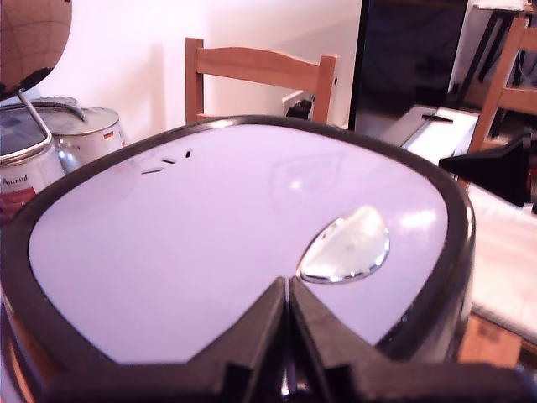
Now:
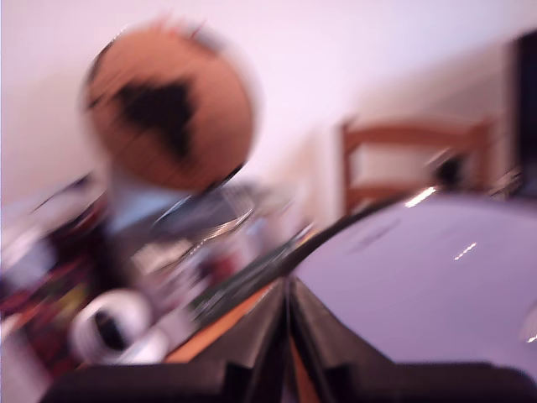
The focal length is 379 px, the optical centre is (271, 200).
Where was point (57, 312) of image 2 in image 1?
out of view
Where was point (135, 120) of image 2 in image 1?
out of view
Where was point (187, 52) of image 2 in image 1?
out of view
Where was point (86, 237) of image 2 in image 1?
out of view
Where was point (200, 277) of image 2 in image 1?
out of view
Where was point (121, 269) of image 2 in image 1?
out of view
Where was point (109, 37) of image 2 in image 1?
out of view
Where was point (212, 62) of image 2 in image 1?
out of view
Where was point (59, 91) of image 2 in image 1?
out of view
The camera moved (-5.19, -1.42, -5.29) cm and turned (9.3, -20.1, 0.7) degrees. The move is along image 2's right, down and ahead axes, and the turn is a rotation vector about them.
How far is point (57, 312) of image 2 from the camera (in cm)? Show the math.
In image 1: out of view, so can't triangulate
Depth by eye ~ 45.4 cm
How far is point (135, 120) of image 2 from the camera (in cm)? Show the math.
In image 1: out of view, so can't triangulate
Depth by eye ~ 45.1 cm
